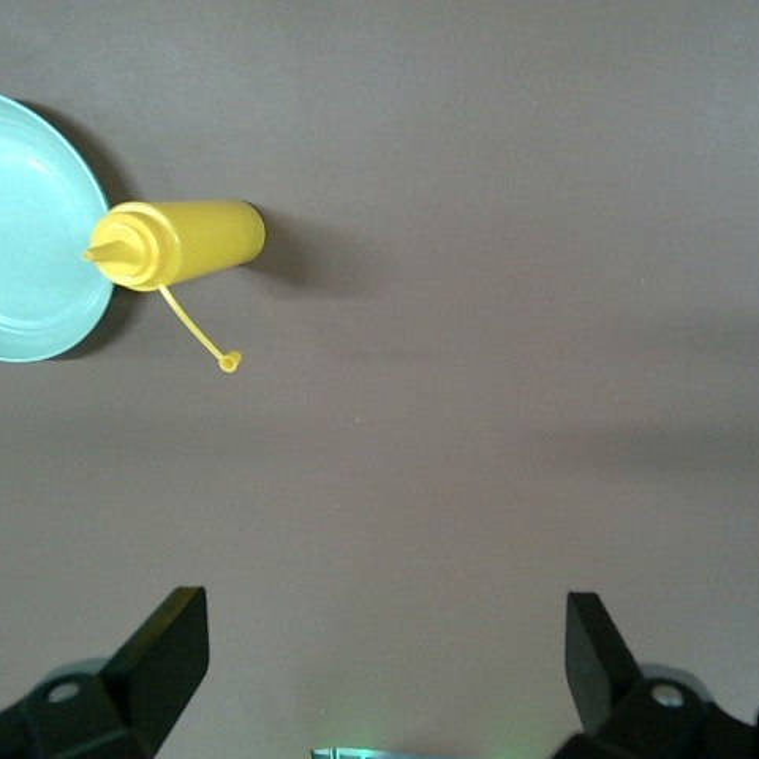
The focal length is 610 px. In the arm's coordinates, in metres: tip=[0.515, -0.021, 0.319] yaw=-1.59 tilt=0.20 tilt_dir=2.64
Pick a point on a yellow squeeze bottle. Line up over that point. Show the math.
Yellow squeeze bottle: pixel (149, 245)
Spot straight below the gripper: (453, 340)
Offset right in the image: about -0.151 m
Offset up in the image: about 0.082 m
Image right, in the arm's axes = (cos(yaw), sin(yaw)) = (cos(-1.59), sin(-1.59)) = (-0.019, -1.000)
Image up, in the arm's axes = (-sin(yaw), cos(yaw)) = (1.000, -0.019)
Move = offset right * image right + offset up * image up = -0.151 * (-0.019, -1.000) + 0.082 * (1.000, -0.019) = (0.085, 0.149) m
Target = tip + move = (0.515, -0.021) + (0.085, 0.149) = (0.600, 0.128) m
Length of the move = sqrt(0.085^2 + 0.149^2) = 0.172 m
Lined up already (within 0.02 m)? 0.172 >= 0.02, so no
